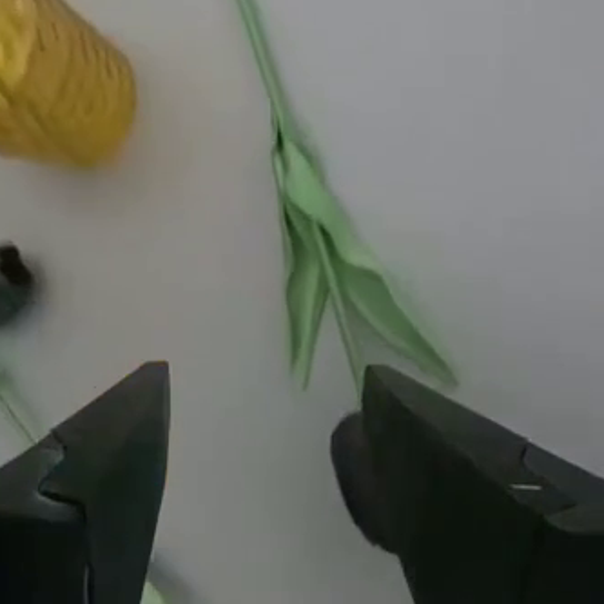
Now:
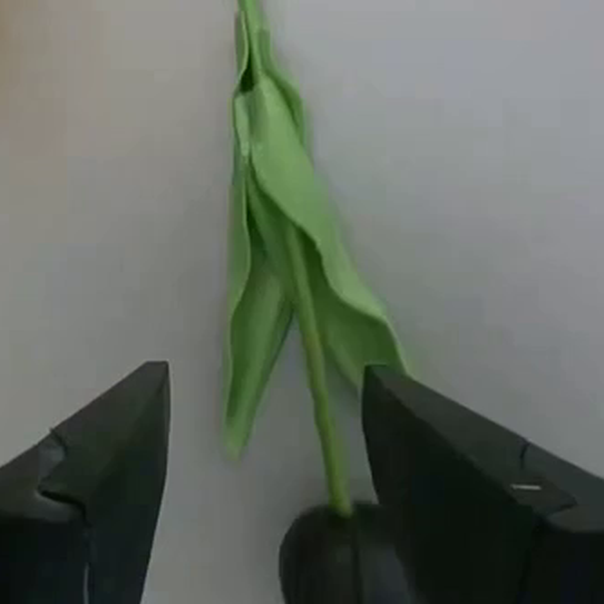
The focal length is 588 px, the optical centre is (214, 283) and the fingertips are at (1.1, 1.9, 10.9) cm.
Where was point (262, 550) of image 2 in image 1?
[319, 443]
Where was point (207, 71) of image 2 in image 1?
[260, 154]
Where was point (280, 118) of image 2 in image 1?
[300, 162]
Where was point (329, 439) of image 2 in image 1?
[358, 377]
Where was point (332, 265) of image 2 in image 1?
[341, 243]
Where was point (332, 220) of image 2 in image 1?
[343, 220]
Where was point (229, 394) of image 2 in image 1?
[291, 343]
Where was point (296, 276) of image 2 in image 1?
[322, 257]
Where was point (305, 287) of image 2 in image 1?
[328, 264]
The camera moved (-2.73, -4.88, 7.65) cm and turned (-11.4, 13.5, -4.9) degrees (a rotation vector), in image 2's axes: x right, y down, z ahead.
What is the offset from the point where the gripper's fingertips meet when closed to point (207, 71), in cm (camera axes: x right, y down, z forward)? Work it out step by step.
Match in image 1: (260, 154)
Lens distortion: small
Without the rotation = (260, 154) rotated by (11.4, -13.5, 4.9) degrees = (136, 21)
Disparity in x = 136 - 207 = -71 px
Pixels from centre = 136 - 214 = -78 px
Depth = (focal length · move right - pixels from centre · move ahead) / disparity = (588 · (-2.73) - (-78) · 7.65) / (-71) = (-1605.24 - (-596.7)) / (-71) = -1008.54 / (-71) = 14.2 cm
Right of the camera = (x - centre x) · depth / focal length = (207 - 214) · 14.2 / 588 = -0.2 cm
Down from the camera = (y - centre y) · depth / focal length = (71 - 283) · 14.2 / 588 = -5.1 cm
Offset = (right, down, depth) - fingertips = (-0.2, -5.1, 14.2) - (1.1, 1.9, 10.9) = (-1.3, -7.0, 3.3) cm
Between the fingers? no
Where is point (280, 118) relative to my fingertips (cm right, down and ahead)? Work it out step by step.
Match in image 1: (300, 162)
Lens distortion: small
Without the rotation = (300, 162) rotated by (11.4, -13.5, 4.9) degrees = (177, 37)
Disparity in x = 177 - 280 = -103 px
Pixels from centre = 177 - 214 = -37 px
Depth = (focal length · move right - pixels from centre · move ahead) / disparity = (588 · (-2.73) - (-37) · 7.65) / (-103) = (-1605.24 - (-283.05)) / (-103) = -1322.19 / (-103) = 12.8 cm
Right of the camera = (x - centre x) · depth / focal length = (280 - 214) · 12.8 / 588 = 1.4 cm
Down from the camera = (y - centre y) · depth / focal length = (118 - 283) · 12.8 / 588 = -3.6 cm
Offset = (right, down, depth) - fingertips = (1.4, -3.6, 12.8) - (1.1, 1.9, 10.9) = (0.3, -5.5, 1.9) cm
Between the fingers? no
